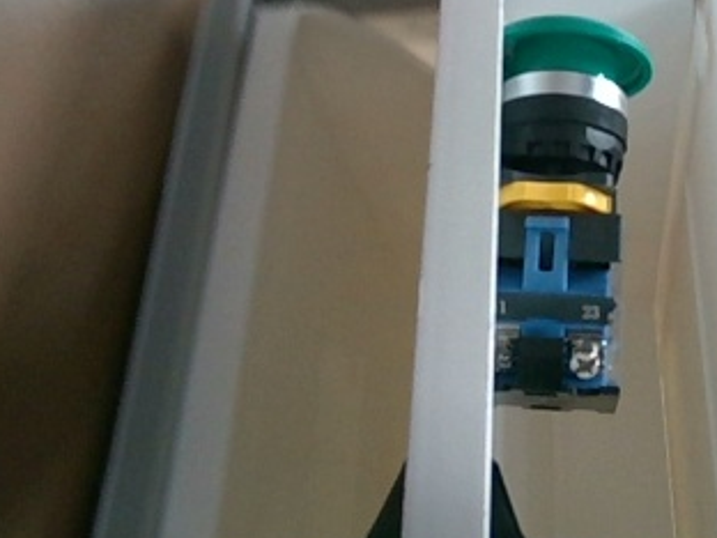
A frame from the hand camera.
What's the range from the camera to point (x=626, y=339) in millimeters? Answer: Approximately 339 millimetres.
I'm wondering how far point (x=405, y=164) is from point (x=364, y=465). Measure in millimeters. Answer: Approximately 106 millimetres.
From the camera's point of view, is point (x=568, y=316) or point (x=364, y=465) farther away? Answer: Point (x=364, y=465).
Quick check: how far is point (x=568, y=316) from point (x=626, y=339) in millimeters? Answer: Approximately 171 millimetres.
